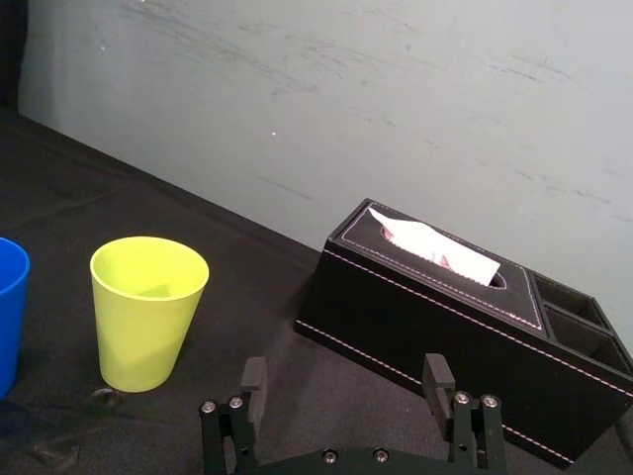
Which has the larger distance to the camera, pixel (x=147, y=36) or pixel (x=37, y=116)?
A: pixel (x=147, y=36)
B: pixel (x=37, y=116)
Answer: B
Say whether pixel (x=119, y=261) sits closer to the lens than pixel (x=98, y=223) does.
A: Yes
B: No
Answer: A
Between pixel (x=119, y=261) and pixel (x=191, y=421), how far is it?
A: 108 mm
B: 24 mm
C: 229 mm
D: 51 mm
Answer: A
